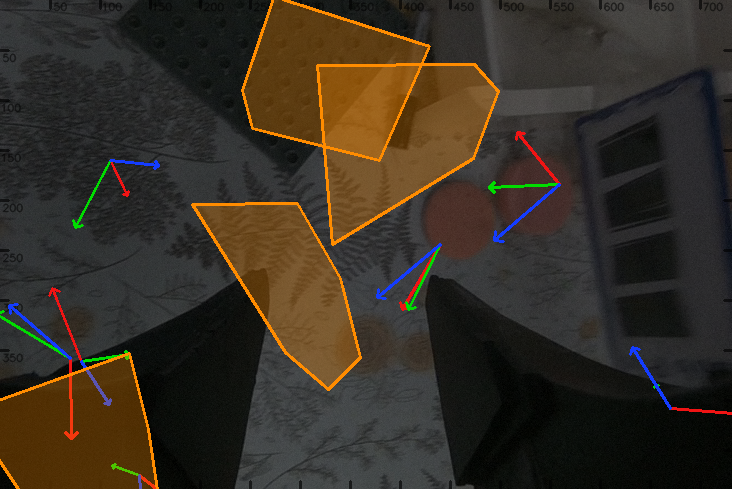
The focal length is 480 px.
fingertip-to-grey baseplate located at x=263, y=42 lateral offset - left by 0.051 m
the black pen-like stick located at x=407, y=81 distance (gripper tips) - 0.189 m
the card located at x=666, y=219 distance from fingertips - 0.182 m
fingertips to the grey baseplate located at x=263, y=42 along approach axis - 0.182 m
